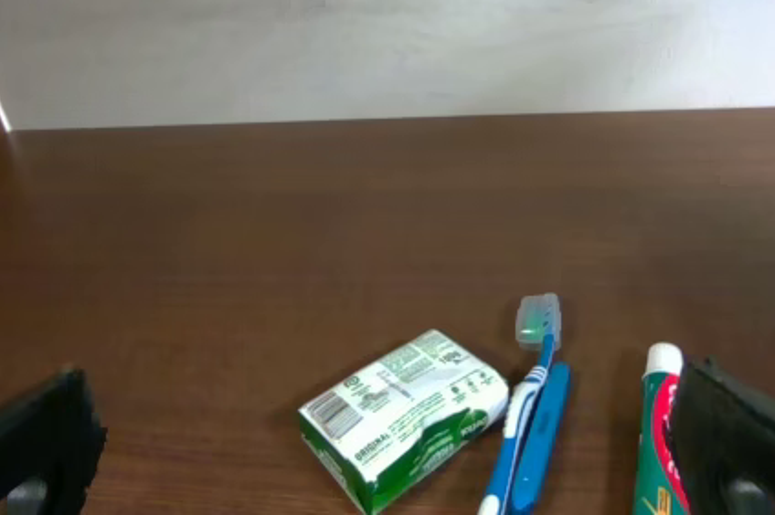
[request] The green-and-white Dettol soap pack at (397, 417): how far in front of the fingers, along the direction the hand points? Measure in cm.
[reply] 11.7 cm.
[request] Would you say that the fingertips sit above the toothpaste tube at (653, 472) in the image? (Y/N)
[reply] Y.
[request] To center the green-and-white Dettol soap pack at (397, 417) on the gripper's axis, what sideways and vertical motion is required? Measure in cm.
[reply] 0.4 cm right and 13.1 cm down.
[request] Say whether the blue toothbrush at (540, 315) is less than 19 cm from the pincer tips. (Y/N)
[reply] N.
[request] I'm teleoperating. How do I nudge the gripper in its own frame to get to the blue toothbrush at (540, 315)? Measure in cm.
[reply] 8.5 cm right, 13.9 cm down and 19.7 cm forward.
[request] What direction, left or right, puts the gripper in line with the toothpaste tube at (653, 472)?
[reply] Right.
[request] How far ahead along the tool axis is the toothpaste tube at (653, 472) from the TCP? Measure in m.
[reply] 0.097 m.
